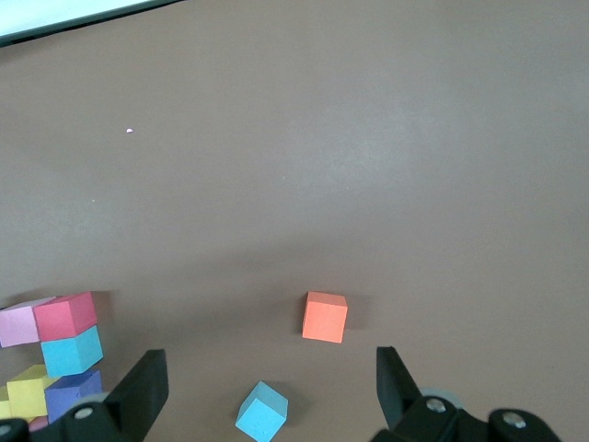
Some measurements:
Someone faces the lens and wants the cube at column 326, row 312. Starting from the yellow block at column 28, row 387, which way should they reach, their right or left? -> Left
From the point of view of a person staring straight into this camera, is the yellow block at column 28, row 387 toward their left or right? -> Right
